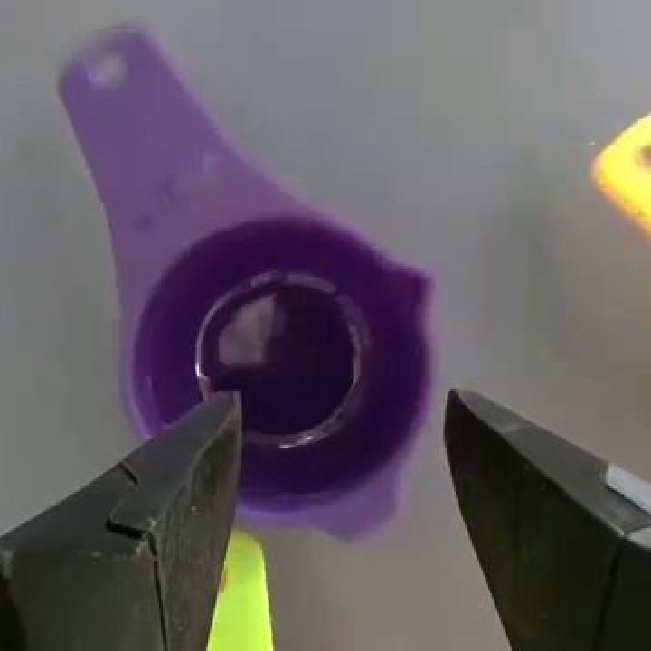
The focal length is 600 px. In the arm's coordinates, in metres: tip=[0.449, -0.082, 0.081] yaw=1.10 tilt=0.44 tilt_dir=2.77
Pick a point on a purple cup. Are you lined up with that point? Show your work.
Purple cup: at (277, 362)
Where the gripper would land: (353, 413)
Offset right in the image ~ -0.021 m
Offset up in the image ~ 0.014 m
Image right, in the arm's axes = (cos(yaw), sin(yaw)) = (cos(1.10), sin(1.10)) = (0.454, 0.891)
Image up, in the arm's axes = (-sin(yaw), cos(yaw)) = (-0.891, 0.454)
Move = offset right * image right + offset up * image up = -0.021 * (0.454, 0.891) + 0.014 * (-0.891, 0.454) = (-0.022, -0.012) m
New position = tip + move = (0.449, -0.082) + (-0.022, -0.012) = (0.427, -0.094) m
Length of the move = sqrt((-0.022)**2 + (-0.012)**2) = 0.025 m
Lined up (within 0.02 m)? 0.025 >= 0.02, so no
